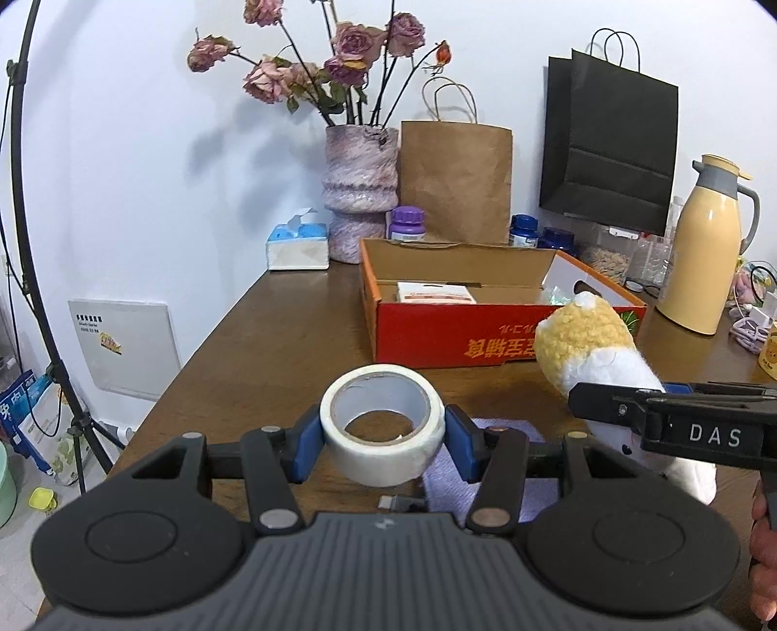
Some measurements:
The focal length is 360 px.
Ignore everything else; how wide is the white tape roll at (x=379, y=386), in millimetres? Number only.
46
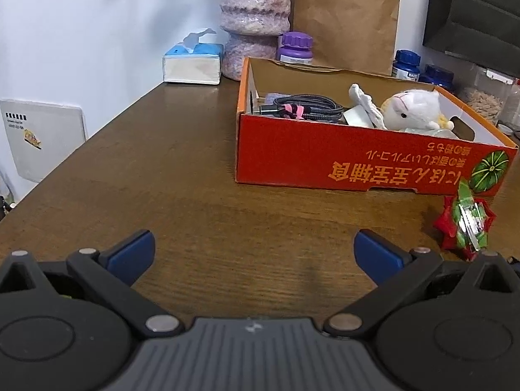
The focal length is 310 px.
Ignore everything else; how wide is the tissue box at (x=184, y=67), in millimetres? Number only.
62
